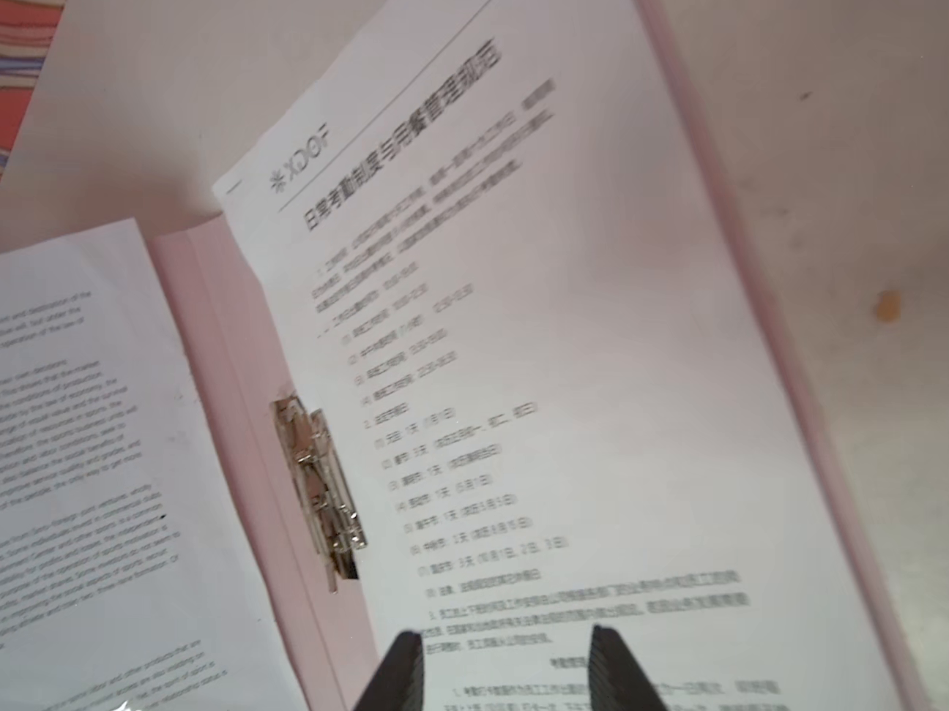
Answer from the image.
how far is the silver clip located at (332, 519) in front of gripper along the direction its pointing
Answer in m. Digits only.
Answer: 0.142
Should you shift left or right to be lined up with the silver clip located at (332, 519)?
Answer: left
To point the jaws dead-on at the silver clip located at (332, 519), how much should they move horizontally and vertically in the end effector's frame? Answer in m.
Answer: left 0.086, down 0.094
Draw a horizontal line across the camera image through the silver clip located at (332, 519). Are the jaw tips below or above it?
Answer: below
